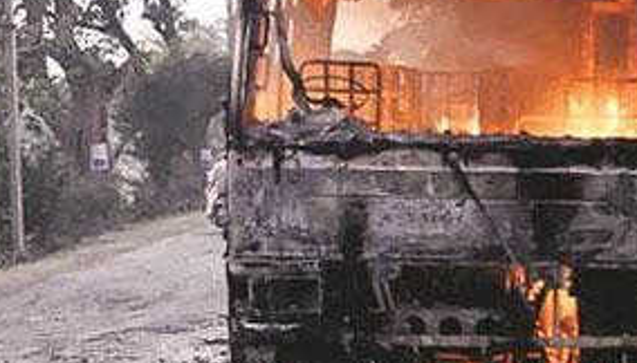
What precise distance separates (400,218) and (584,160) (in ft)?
3.21

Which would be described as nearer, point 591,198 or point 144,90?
point 591,198

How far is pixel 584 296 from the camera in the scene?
8.54 meters

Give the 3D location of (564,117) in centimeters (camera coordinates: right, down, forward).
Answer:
(147, -38, 990)

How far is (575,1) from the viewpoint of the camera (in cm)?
998

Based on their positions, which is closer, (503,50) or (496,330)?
(496,330)

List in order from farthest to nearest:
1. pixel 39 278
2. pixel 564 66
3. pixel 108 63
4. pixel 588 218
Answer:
pixel 108 63 → pixel 39 278 → pixel 564 66 → pixel 588 218

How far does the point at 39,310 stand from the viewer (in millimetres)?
17143

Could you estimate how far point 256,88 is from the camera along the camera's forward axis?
9083 mm

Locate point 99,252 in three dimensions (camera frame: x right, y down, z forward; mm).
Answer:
(-3439, 1106, 26367)

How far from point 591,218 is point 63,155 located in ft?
85.4

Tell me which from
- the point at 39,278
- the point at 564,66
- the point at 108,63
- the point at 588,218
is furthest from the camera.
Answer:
the point at 108,63

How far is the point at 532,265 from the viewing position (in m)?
8.32

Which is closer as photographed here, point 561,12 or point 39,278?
point 561,12

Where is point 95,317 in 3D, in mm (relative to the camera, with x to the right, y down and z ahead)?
(-2139, 1297, 16107)

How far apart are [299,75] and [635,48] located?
6.33 feet

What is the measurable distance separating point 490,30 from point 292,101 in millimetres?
1586

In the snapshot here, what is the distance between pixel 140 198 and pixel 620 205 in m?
30.3

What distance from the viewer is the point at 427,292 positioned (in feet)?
28.2

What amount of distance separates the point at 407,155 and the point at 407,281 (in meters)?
0.66

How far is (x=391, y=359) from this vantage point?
855cm

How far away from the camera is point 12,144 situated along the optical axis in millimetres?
24756

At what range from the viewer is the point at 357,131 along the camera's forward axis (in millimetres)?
8465
